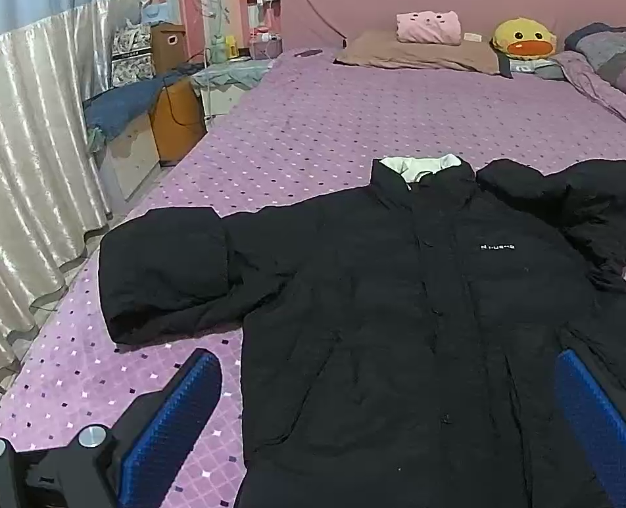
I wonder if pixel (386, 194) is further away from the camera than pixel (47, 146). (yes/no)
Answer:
No.
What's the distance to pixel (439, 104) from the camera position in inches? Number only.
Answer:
45.1
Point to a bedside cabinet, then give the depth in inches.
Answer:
(175, 115), 75.5 inches
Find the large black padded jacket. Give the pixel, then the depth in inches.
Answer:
(419, 332), 16.8 inches
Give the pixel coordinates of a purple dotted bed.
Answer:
(452, 129)
